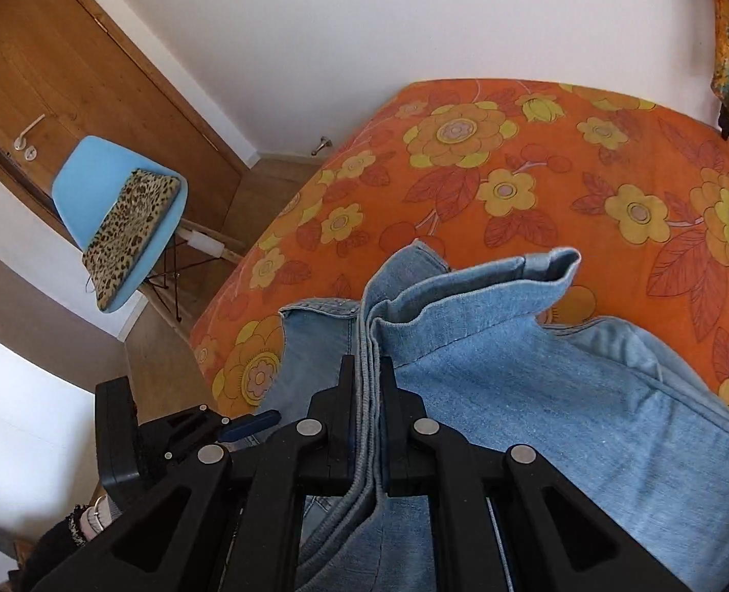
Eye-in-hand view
the blue chair seen at (105, 193) or the stacked leg hems seen at (463, 310) in front ... The stacked leg hems
direct distance the orange bedspread seen at (565, 167)–the stacked leg hems seen at (463, 310) ... 26.0 cm
the orange bedspread seen at (565, 167) depth ... 26.7 cm
